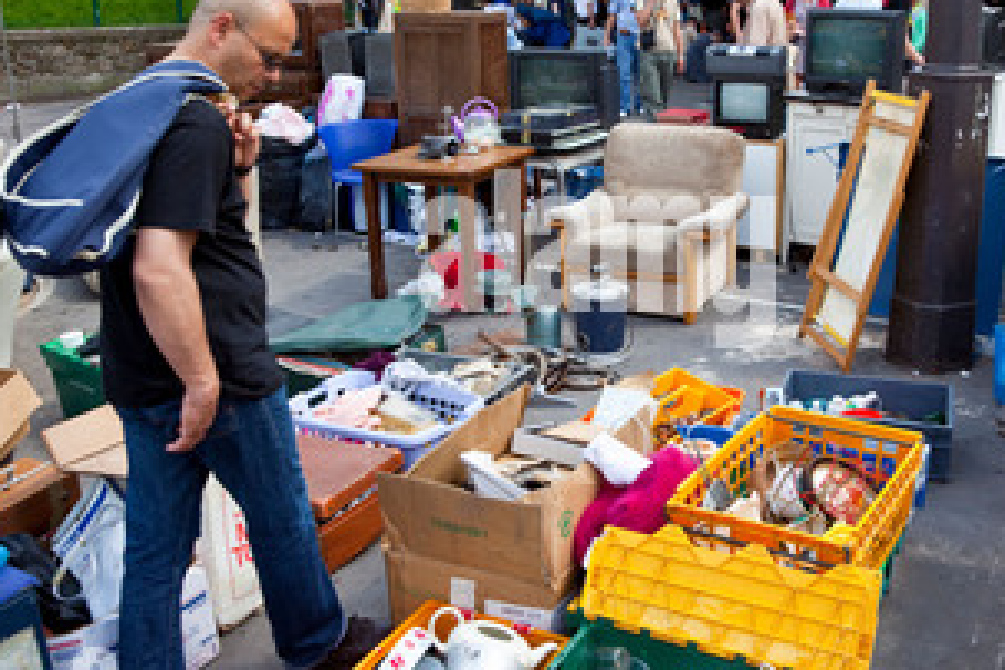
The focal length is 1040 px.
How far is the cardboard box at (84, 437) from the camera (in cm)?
338.9
